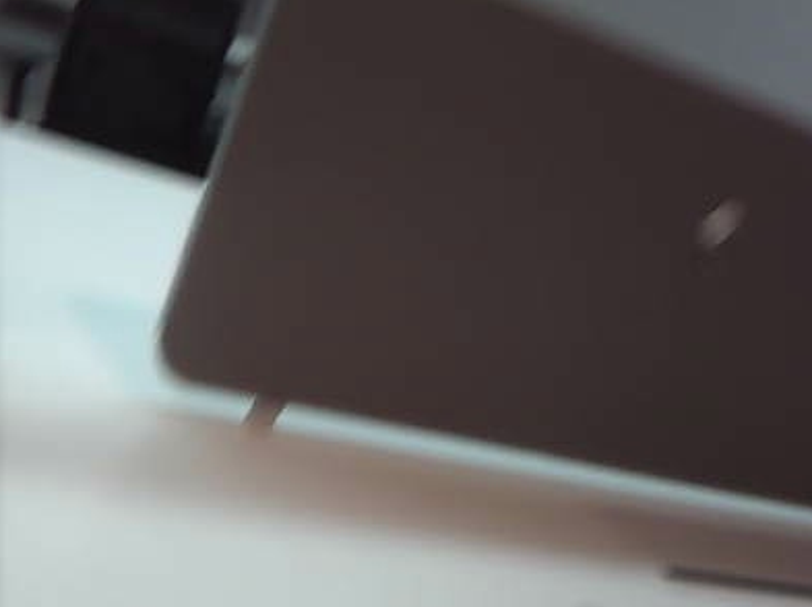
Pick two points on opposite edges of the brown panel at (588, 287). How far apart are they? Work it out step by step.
Actual size ~ 33.6 cm
Opposite edges: (549, 452), (644, 57)
Size in the image = sqrt((644 - 549)**2 + (452 - 57)**2) = 406 px
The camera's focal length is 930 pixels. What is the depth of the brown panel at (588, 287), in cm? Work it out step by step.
Depth = focal length * actual size / size in the image = 930 * 33.6 / 406 = 77.0 cm
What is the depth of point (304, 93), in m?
0.616
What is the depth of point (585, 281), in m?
0.754
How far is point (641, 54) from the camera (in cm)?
67.9
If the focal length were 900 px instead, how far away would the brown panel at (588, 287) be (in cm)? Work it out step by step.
Depth = focal length * actual size / size in the image = 900 * 33.6 / 406 = 74.5 cm
